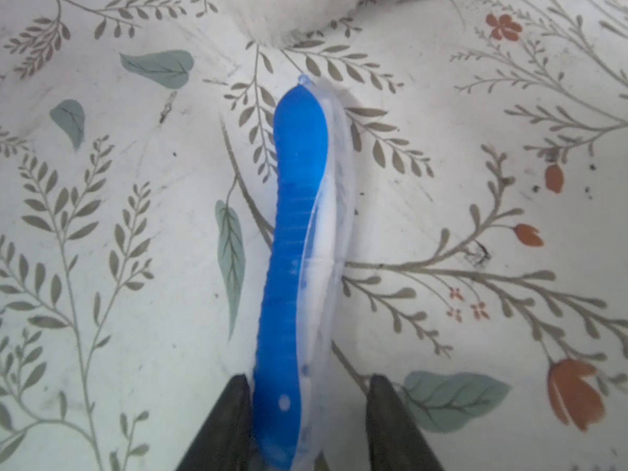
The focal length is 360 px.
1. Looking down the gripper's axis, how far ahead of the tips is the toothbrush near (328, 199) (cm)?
3 centimetres
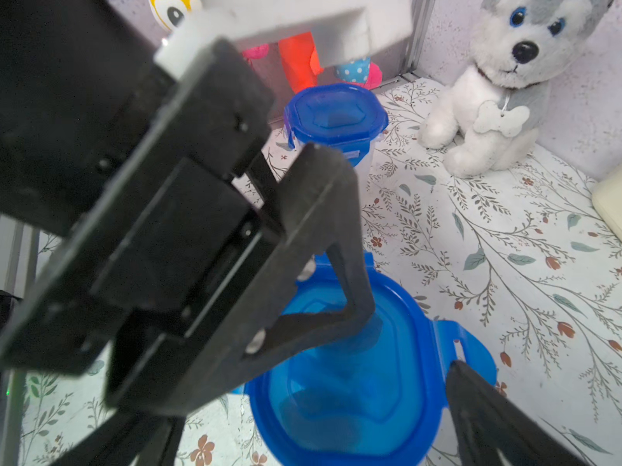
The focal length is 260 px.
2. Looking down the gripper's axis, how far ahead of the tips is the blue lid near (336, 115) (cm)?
17 centimetres
